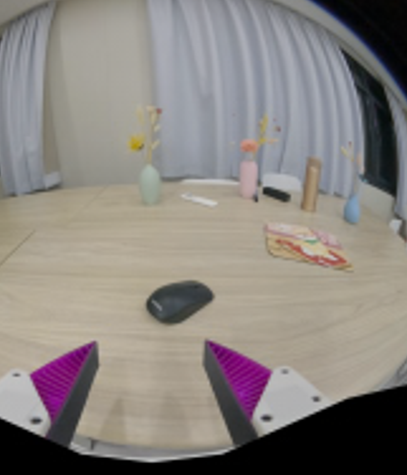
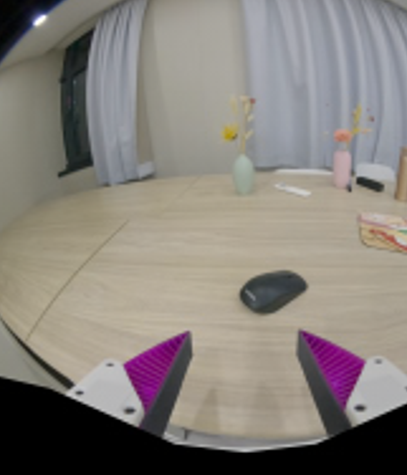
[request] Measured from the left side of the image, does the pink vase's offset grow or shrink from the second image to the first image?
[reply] Shrink
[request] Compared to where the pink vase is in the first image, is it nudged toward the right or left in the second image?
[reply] Right
